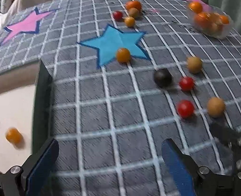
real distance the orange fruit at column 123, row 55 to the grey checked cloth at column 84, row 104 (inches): 3.6
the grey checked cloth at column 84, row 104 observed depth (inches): 7.2
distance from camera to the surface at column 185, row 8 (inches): 14.0
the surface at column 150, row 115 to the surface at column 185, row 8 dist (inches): 15.0
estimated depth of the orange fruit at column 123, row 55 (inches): 8.3
